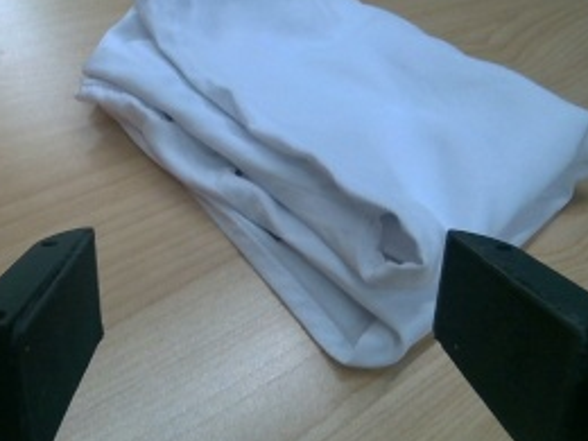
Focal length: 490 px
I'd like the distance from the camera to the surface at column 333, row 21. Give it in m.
0.29 meters
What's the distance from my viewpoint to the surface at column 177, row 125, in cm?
21 centimeters
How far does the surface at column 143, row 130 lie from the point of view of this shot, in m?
0.21 meters
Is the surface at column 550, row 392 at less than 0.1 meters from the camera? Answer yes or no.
yes
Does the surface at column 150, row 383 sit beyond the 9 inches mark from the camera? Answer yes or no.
no
